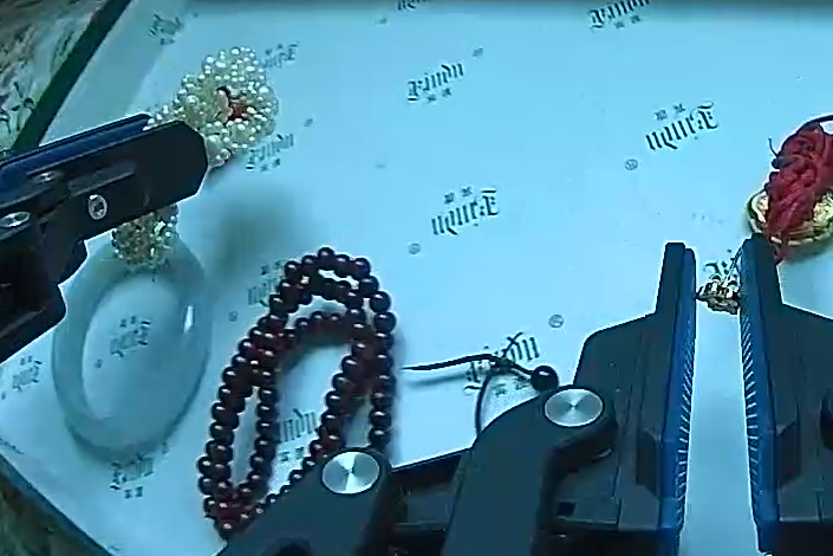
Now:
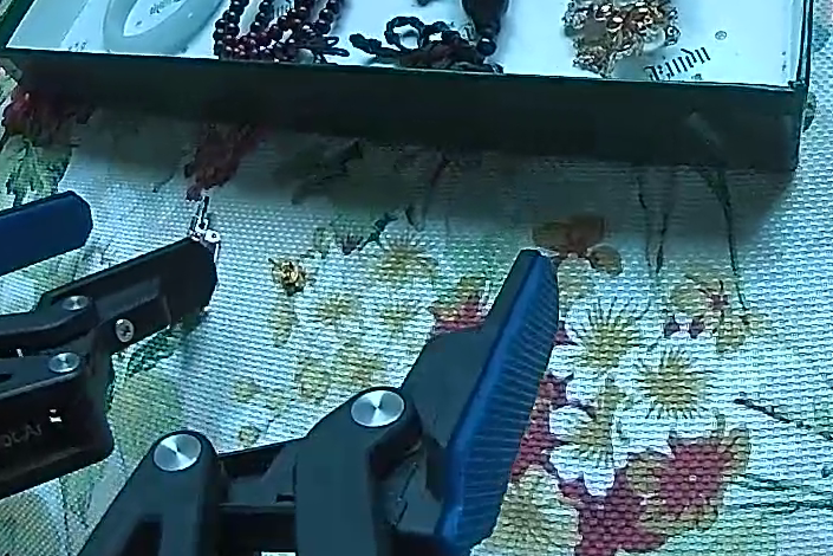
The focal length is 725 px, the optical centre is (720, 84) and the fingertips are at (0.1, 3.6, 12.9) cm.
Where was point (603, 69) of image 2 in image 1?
out of view
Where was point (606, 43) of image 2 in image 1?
out of view
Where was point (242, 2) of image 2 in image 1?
[233, 416]
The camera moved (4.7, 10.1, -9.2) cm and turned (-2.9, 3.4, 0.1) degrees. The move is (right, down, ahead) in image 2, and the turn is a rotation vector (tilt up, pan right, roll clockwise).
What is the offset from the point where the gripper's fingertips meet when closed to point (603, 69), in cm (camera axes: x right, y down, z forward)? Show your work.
Match in image 1: out of view, so can't triangulate
Depth ≈ 20.0 cm
Right of the camera = (x - centre x) * depth / focal length = (603 - 720) * 20.0 / 725 = -3.2 cm
Down from the camera = (y - centre y) * depth / focal length = (69 - 84) * 20.0 / 725 = -0.4 cm
Offset = (right, down, depth) - fingertips = (-3.2, -0.4, 20.0) - (0.1, 3.6, 12.9) = (-3.3, -4.0, 7.1) cm
Between the fingers? no
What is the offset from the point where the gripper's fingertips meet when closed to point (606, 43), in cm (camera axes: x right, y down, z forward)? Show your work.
Match in image 1: out of view, so can't triangulate
Depth ≈ 20.0 cm
Right of the camera = (x - centre x) * depth / focal length = (606 - 720) * 20.0 / 725 = -3.1 cm
Down from the camera = (y - centre y) * depth / focal length = (43 - 84) * 20.0 / 725 = -1.1 cm
Offset = (right, down, depth) - fingertips = (-3.1, -1.1, 20.0) - (0.1, 3.6, 12.9) = (-3.2, -4.7, 7.1) cm
Between the fingers? no
